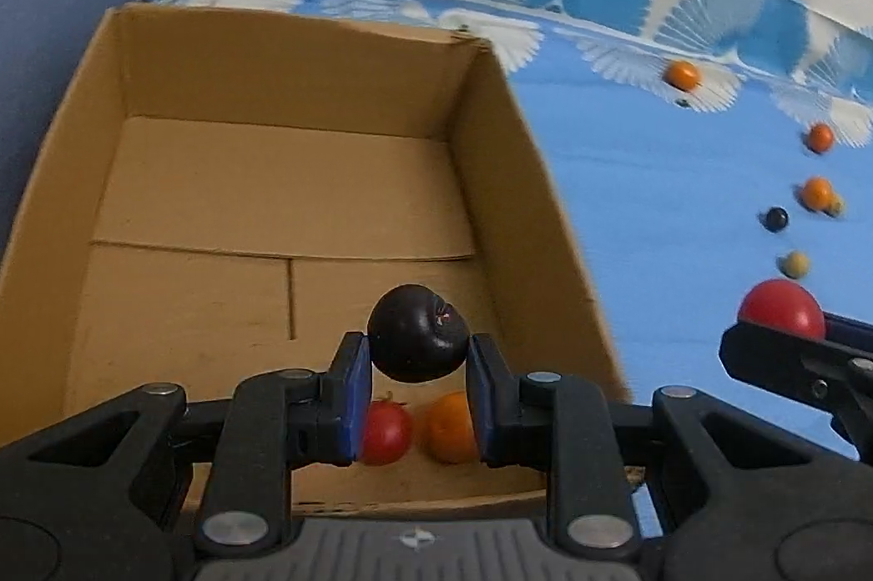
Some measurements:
To grasp the dark plum at pixel (416, 335), what opening width is needed in inches? Answer in a sentence.
Answer:
From the image, the width of the dark plum at pixel (416, 335) is estimated at 1.0 inches.
Estimate the real-world distance between the dark plum at pixel (416, 335) and the open cardboard box at pixel (22, 225). Measure in inches. Answer in a sentence.
Answer:
The segment joining the dark plum at pixel (416, 335) and the open cardboard box at pixel (22, 225) has a length of 8.6 inches.
Which is at less depth: the smaller red tomato at pixel (387, 433) or the open cardboard box at pixel (22, 225)? Answer in a sentence.
Answer:
Weighing the smaller red tomato at pixel (387, 433) against the open cardboard box at pixel (22, 225) for camera distance, the nearer is the open cardboard box.
